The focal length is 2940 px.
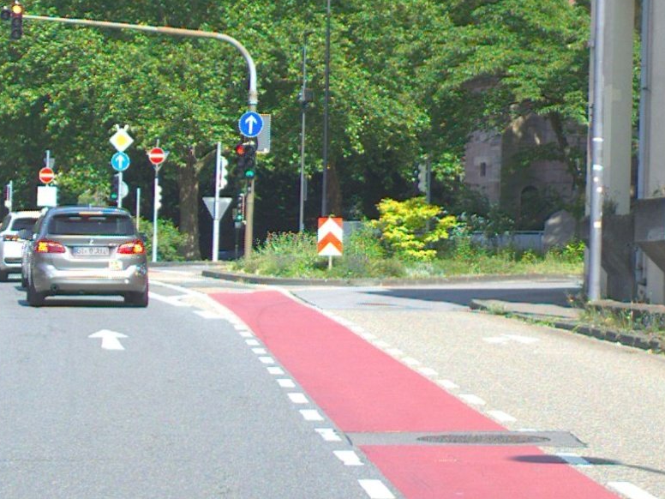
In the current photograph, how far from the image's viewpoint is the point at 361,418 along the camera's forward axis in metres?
21.1

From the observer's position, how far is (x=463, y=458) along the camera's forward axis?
17.6m

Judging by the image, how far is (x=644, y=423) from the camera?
2086cm

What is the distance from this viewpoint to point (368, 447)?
18.6 m

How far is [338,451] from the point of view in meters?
18.1

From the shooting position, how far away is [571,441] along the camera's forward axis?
19062 millimetres

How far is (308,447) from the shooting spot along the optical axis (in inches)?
721

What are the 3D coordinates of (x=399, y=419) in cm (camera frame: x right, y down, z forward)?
(49, 122, 2117)

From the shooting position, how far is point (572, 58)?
6390cm

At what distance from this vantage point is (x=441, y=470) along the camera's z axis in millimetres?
16649
